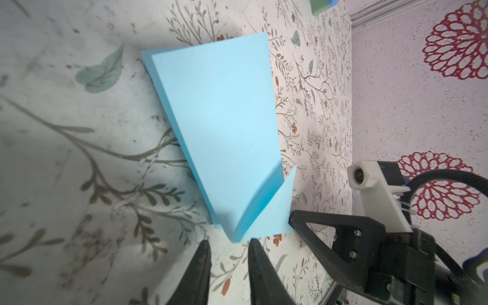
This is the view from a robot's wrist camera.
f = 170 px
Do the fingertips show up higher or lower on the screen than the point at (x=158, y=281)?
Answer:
The fingertips are higher in the image.
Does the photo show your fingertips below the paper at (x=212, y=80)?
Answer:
Yes.
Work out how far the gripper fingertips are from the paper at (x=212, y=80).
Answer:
From the fingertips, the distance to the paper at (x=212, y=80) comes to 3.6 inches.
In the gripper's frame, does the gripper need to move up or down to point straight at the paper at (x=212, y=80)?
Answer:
To aim directly at the paper at (x=212, y=80), the end effector must shift, in its own frame, up.
